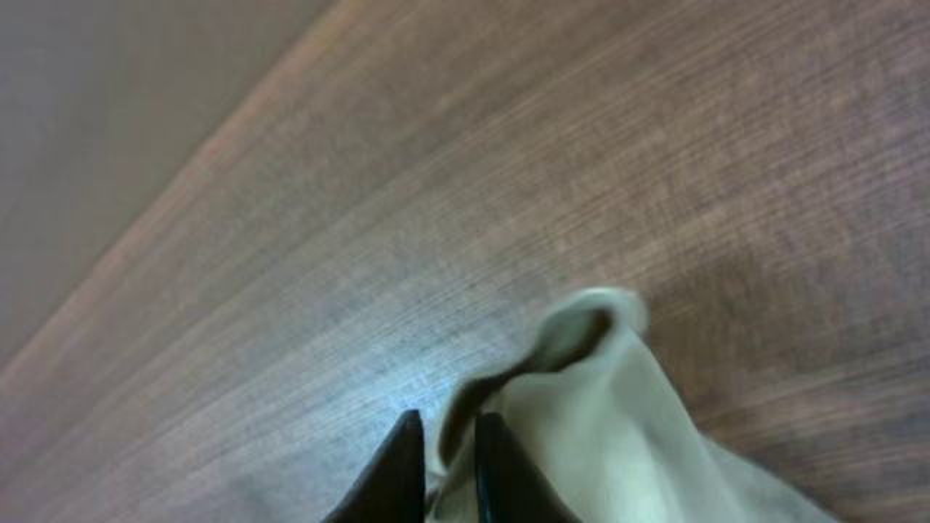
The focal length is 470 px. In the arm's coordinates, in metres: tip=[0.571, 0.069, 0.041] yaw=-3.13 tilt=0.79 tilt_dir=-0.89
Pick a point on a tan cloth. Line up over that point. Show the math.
Tan cloth: pixel (586, 400)
Going straight down, the gripper lands at: (543, 407)
Offset right in the image ≈ 0.012 m
Offset up in the image ≈ 0.003 m
Image right, in the arm's axes = (cos(yaw), sin(yaw)) = (cos(-3.13), sin(-3.13)) = (-1.000, -0.012)
Image up, in the arm's axes = (-sin(yaw), cos(yaw)) = (0.012, -1.000)
Move = offset right * image right + offset up * image up = 0.012 * (-1.000, -0.012) + 0.003 * (0.012, -1.000) = (-0.012, -0.003) m
Goal = tip + move = (0.571, 0.069) + (-0.012, -0.003) = (0.559, 0.066) m
Length of the move = sqrt((-0.012)^2 + (-0.003)^2) = 0.012 m
Lined up to begin with (within 0.02 m)? 0.012 < 0.02, so yes
